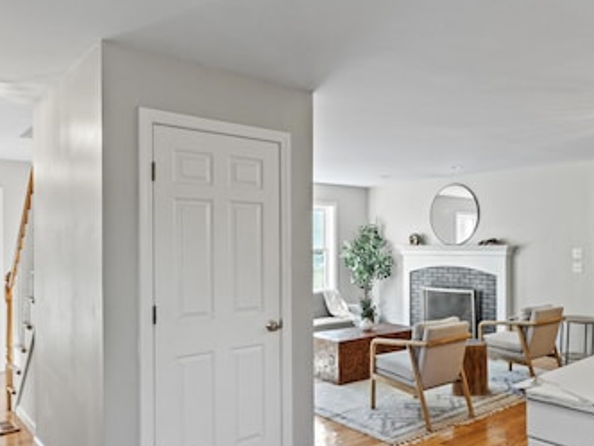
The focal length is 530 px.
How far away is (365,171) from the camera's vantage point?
6783 millimetres

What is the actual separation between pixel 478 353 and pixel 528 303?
1904 mm

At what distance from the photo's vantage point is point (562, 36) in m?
2.40

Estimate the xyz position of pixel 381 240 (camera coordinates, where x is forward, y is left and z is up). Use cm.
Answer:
(777, -129, -27)

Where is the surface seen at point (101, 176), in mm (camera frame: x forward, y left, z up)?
(2791, 915, 217)

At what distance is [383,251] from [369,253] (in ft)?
0.83

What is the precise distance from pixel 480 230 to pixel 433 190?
0.97 m

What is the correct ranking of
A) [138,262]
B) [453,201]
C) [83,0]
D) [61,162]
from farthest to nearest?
[453,201]
[61,162]
[138,262]
[83,0]

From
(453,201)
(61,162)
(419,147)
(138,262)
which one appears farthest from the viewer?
(453,201)

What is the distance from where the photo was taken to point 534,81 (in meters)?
3.07

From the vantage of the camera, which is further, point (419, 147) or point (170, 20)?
point (419, 147)

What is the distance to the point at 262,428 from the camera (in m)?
3.15

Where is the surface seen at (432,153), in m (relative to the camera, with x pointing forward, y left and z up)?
(5.45, -1.44, 0.73)

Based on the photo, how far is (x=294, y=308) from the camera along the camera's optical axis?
3.33 metres

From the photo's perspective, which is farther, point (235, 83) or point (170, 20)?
point (235, 83)

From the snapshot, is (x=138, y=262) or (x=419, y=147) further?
(x=419, y=147)

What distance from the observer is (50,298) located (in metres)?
3.63

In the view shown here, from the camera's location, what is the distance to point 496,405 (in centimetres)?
422

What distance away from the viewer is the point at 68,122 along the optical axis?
328 cm

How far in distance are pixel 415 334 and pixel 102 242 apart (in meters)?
2.28

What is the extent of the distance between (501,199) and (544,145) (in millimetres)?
1623

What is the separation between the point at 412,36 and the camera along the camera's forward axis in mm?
2530

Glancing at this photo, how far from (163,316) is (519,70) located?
2.37 metres
